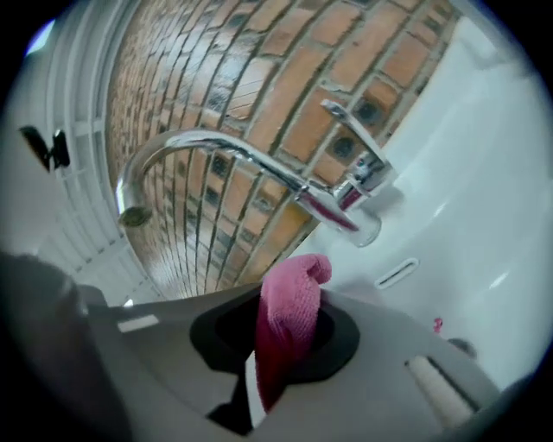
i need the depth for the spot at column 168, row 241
522 mm.

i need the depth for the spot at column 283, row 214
251 mm.

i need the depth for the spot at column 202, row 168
265 mm.

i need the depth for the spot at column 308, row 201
143 mm.

